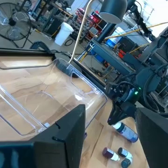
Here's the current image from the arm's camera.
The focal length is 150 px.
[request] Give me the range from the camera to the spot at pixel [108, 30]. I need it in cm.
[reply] Looks like 117.2 cm.
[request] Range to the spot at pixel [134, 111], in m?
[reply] 0.406 m from the camera.
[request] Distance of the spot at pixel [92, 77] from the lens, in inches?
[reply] The spot at pixel [92, 77] sits about 32.4 in away.
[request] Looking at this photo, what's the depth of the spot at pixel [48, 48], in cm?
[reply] About 68.3 cm.
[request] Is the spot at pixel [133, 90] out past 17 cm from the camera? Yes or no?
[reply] Yes
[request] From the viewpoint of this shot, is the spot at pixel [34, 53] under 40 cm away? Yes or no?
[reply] No
